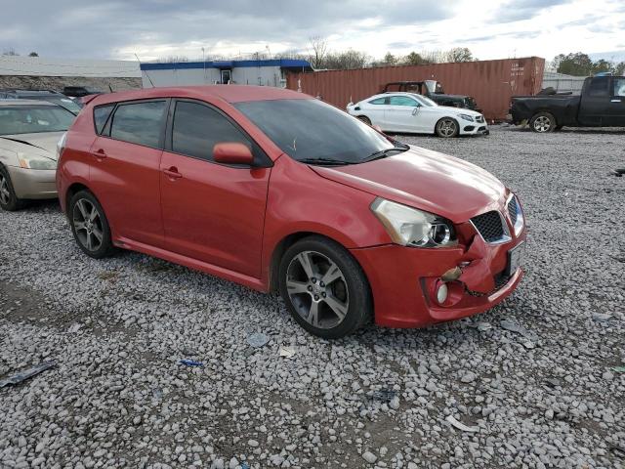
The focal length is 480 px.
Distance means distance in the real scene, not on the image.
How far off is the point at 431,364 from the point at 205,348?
1497mm

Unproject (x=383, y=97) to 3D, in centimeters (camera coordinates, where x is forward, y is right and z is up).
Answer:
(1623, 238, 460)

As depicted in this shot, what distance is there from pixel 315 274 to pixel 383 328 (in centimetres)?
68

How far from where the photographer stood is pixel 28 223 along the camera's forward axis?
6.52 m

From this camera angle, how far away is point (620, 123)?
1460 cm

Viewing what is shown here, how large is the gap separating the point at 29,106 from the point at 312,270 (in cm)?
704

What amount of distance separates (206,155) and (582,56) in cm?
7554

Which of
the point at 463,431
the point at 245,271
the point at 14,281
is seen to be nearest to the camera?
the point at 463,431

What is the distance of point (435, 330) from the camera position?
3.44m

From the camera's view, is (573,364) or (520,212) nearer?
(573,364)

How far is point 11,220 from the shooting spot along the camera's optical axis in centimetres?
669

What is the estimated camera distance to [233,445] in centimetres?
242

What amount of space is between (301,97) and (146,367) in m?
2.67

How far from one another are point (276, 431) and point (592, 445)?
1553 millimetres

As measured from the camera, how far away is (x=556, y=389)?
2.77m

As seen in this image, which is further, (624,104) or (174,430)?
(624,104)

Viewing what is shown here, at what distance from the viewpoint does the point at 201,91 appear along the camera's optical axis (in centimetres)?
399

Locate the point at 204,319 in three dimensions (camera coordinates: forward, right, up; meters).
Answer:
(3.69, -0.82, -0.65)

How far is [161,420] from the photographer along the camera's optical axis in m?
2.60

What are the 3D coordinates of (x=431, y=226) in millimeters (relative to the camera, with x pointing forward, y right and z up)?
(2949, 723, 51)

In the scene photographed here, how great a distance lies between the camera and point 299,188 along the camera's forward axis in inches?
127

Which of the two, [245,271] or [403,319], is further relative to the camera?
[245,271]

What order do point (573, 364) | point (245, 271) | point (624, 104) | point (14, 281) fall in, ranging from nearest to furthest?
point (573, 364), point (245, 271), point (14, 281), point (624, 104)
